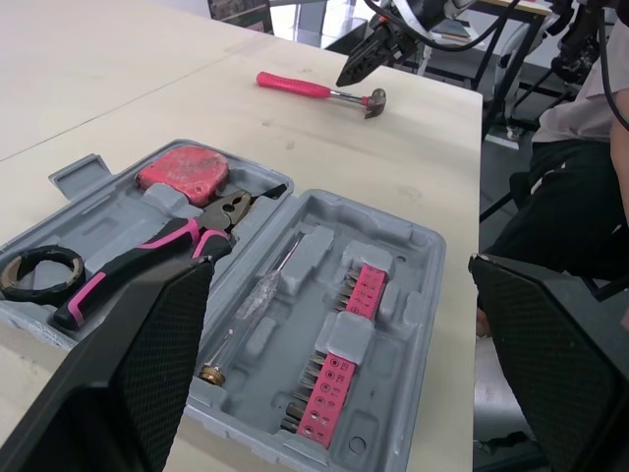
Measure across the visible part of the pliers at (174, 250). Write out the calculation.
True span ~ 12.8 cm
Opposite edges: (64, 304), (244, 216)
Span in the image = sqrt((244 - 64)**2 + (304 - 216)**2) = 200 px
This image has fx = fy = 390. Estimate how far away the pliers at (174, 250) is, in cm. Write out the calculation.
Distance = focal length * true span / span in the image = 390 * 12.8 / 200 = 25.0 cm
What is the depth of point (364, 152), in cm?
41.7
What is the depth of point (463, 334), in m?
0.250
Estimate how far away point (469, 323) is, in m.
0.258
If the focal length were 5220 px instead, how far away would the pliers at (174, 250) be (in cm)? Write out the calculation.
Distance = focal length * true span / span in the image = 5220 * 12.8 / 200 = 334.1 cm
